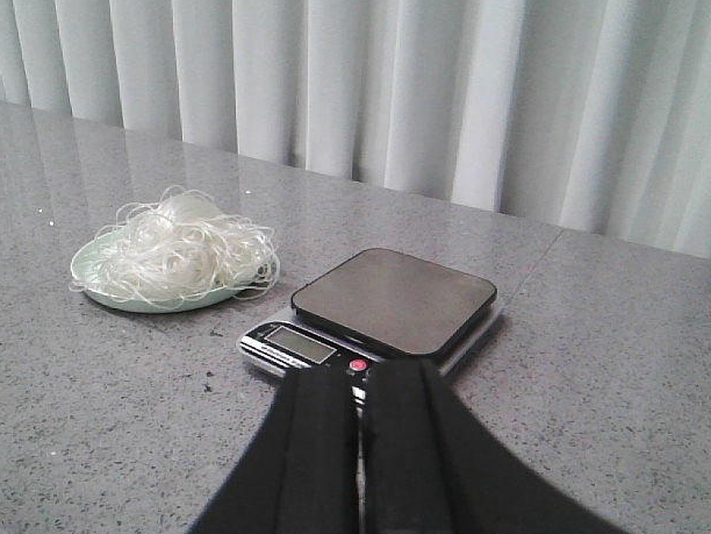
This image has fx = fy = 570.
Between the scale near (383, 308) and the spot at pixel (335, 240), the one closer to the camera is the scale near (383, 308).
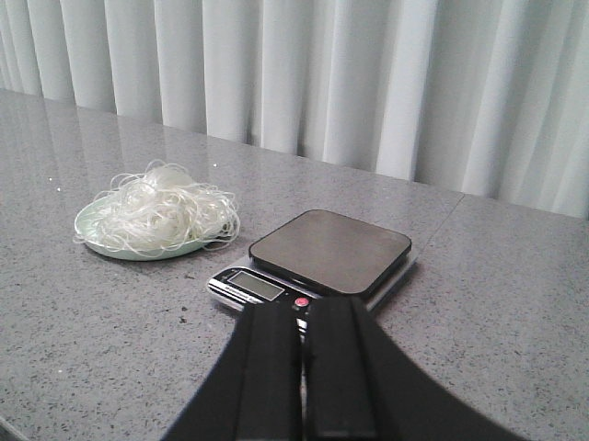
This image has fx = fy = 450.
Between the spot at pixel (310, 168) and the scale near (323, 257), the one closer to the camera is the scale near (323, 257).
